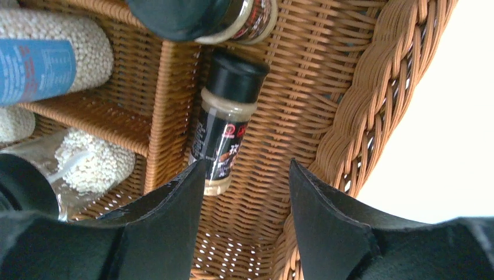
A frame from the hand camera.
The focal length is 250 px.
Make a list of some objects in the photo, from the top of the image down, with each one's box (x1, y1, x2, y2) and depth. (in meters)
- wicker basket: [21, 0, 456, 280], 0.170 m
- plastic bottle with blue label: [0, 9, 113, 106], 0.156 m
- spice jar with black lid: [189, 49, 269, 195], 0.158 m
- clear container of white beads: [0, 106, 36, 148], 0.243 m
- clear container of white beads: [0, 128, 135, 221], 0.189 m

